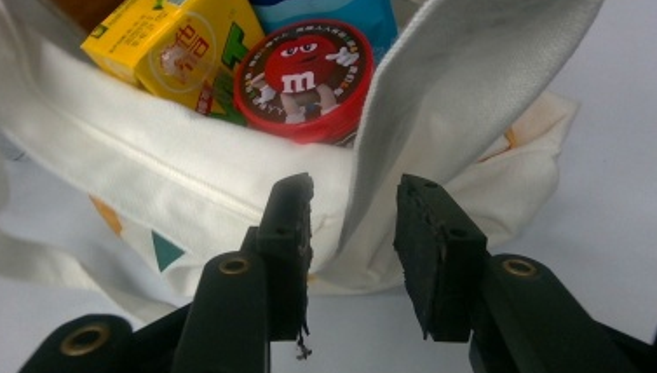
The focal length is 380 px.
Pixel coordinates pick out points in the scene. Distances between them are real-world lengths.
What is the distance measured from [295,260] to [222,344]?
0.086 feet

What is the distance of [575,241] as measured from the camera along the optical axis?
0.184 metres

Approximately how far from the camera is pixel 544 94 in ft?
0.634

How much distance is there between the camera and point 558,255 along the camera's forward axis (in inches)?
7.23

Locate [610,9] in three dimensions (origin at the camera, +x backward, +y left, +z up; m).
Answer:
(-0.238, -0.173, 0.109)

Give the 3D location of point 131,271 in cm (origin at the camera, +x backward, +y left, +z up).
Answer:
(-22.7, 12.1, -5.2)

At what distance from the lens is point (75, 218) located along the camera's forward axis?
0.257m

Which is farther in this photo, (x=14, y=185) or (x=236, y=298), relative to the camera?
(x=14, y=185)

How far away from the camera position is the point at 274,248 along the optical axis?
0.075 m

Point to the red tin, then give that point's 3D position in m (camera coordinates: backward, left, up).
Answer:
(304, 79), at (-0.164, 0.011, 0.046)

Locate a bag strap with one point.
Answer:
(473,77)

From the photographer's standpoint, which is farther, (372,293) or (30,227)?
(30,227)

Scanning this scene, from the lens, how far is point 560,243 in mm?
186

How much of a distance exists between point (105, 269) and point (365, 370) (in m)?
0.171

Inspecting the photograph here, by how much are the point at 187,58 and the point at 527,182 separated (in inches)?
6.35

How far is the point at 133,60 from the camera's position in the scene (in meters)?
0.145

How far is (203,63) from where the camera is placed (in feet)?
0.556

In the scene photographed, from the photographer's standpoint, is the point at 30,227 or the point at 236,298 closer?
the point at 236,298

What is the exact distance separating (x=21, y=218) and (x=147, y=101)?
19.4 cm
